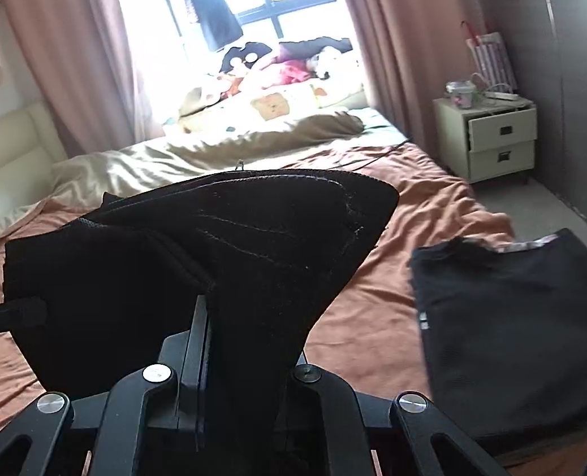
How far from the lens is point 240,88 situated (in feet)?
6.234

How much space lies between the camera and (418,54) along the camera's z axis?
1.553 metres

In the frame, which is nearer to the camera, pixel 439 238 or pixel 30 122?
pixel 439 238

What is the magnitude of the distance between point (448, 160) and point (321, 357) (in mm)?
1551

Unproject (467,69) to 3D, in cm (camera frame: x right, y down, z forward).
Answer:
(97.8, -86.6, 157.9)

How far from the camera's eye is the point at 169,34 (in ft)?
5.914

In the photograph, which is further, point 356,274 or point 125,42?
point 125,42

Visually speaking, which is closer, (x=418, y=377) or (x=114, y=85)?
(x=418, y=377)

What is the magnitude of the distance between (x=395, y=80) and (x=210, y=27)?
1121mm

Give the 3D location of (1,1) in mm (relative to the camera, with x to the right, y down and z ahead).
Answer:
(-1741, -1480, 1233)

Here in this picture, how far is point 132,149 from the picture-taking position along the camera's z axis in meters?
1.414

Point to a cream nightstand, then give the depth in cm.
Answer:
(500, 136), 138.5 cm

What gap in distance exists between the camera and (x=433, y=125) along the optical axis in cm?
172.5

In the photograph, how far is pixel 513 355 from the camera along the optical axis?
0.363 metres

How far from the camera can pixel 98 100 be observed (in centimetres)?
164.7

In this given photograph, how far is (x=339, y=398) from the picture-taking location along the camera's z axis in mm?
76

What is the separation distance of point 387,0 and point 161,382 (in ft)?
6.080

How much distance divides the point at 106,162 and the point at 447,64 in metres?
1.766
